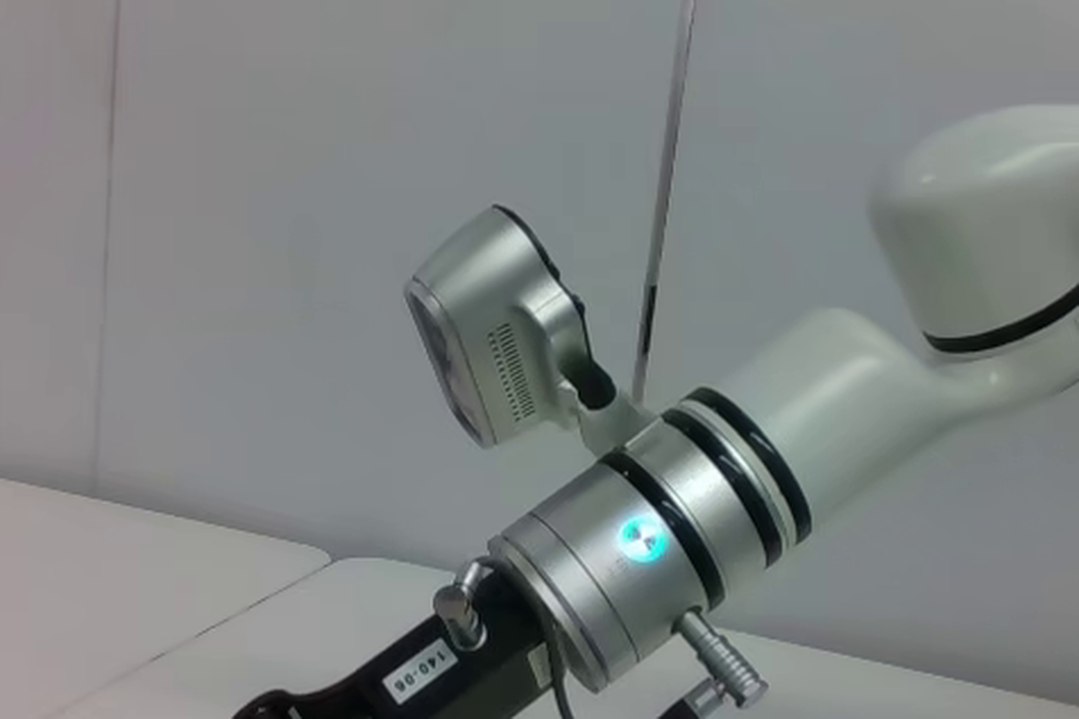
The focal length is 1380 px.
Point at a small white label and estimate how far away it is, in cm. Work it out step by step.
Position in the image: (406, 677)
Opposite edges: (391, 693), (448, 649)
Span in pixels = sqrt((448 - 391)**2 + (693 - 649)**2) = 72 px
Real span ~ 2.3 cm
Depth = focal length * real span / span in pixels = 1380 * 2.3 / 72 = 44.1 cm
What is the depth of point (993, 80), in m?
0.750
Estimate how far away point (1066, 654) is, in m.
0.786
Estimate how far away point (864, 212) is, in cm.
78.2
